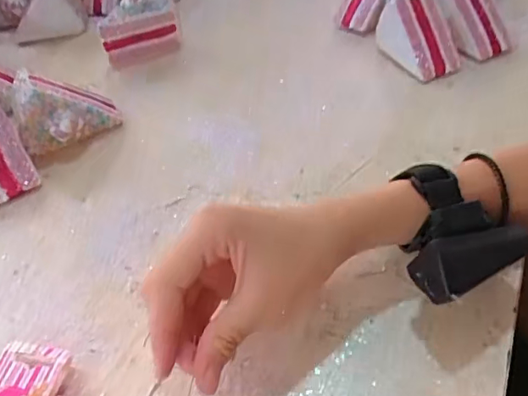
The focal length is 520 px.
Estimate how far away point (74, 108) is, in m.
0.437
